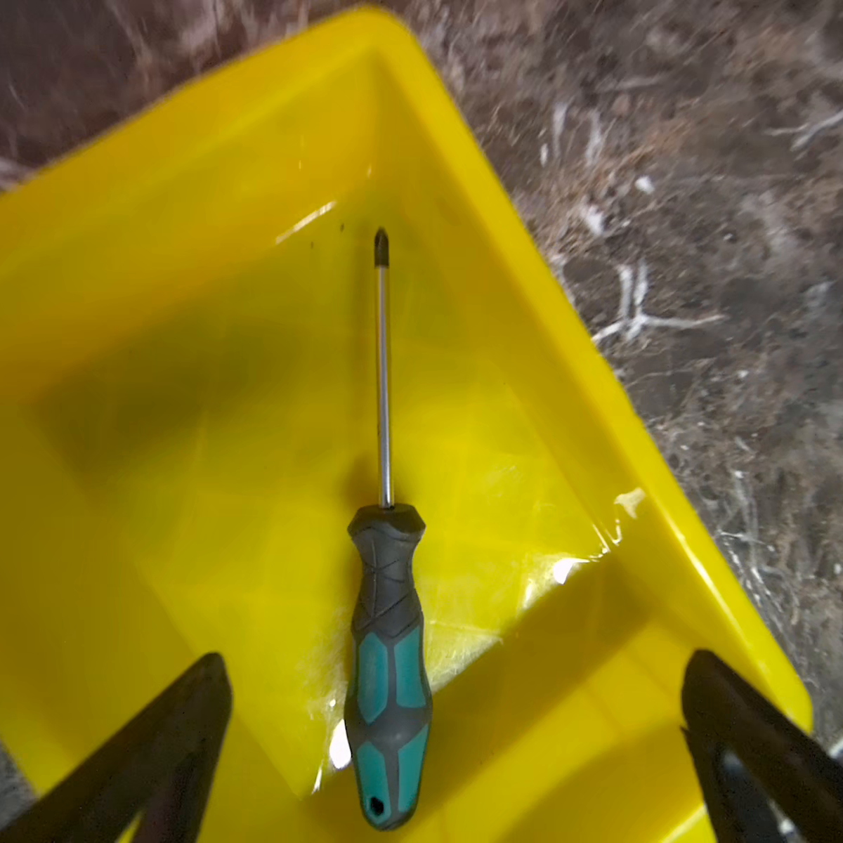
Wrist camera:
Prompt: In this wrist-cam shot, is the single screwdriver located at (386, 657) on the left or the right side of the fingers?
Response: left

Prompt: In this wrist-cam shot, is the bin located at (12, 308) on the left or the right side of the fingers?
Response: left

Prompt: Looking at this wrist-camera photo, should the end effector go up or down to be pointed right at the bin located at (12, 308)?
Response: up

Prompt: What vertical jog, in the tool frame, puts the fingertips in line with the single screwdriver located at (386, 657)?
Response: down 5.3 centimetres

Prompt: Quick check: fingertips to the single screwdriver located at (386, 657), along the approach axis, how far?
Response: ~4.5 centimetres

